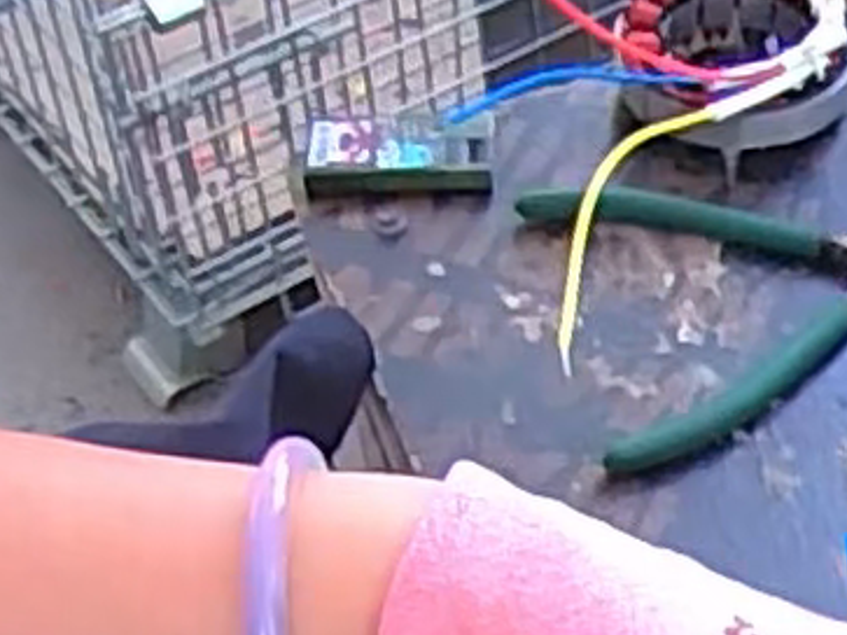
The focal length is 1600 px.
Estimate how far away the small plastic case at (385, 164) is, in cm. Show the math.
Edges: (302, 158), (492, 158)
Physical size ≈ 6.8 cm
Size in pixels = 492 - 302 = 190 px
Distance from the camera = focal length * physical size / size in pixels = 1600 * 6.8 / 190 = 57.3 cm
